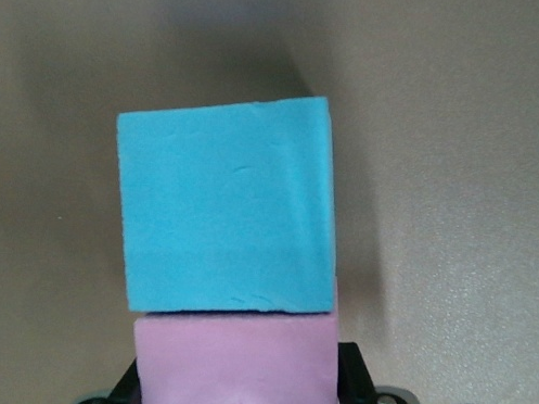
> I need to know which of the pink block @ (239, 388) and the blue block @ (227, 185) is closer to the gripper fingertips.
the pink block
